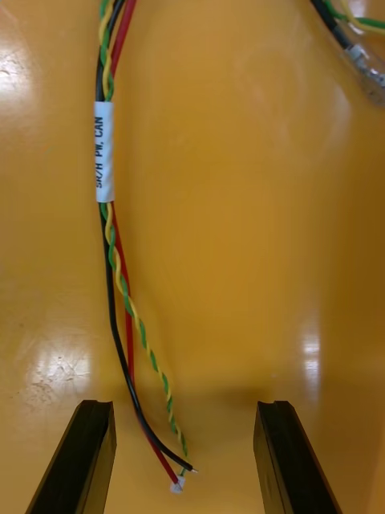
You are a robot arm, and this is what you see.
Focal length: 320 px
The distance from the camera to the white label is 0.077 m.
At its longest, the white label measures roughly 0.024 m.
